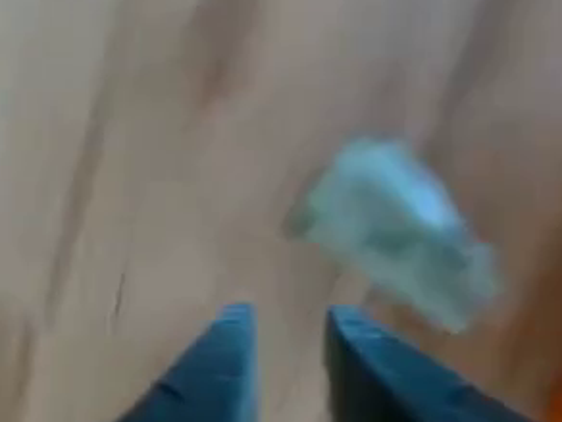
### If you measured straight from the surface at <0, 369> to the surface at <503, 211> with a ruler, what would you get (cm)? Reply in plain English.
The actual distance between the surface at <0, 369> and the surface at <503, 211> is close to 16.4 centimeters.

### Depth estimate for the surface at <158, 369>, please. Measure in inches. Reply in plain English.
From where the picture was taken, the surface at <158, 369> is about 7.7 inches away.

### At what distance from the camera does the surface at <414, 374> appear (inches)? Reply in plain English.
Seen from the camera, the surface at <414, 374> lies at a depth of 3.1 inches.

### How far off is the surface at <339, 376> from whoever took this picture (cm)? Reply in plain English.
Seen from the camera, the surface at <339, 376> lies at a depth of 9.4 centimeters.

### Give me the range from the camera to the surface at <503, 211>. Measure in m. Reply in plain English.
The distance between the lens and the surface at <503, 211> is 0.193 meters.

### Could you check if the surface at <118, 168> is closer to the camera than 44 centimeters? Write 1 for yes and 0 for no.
1

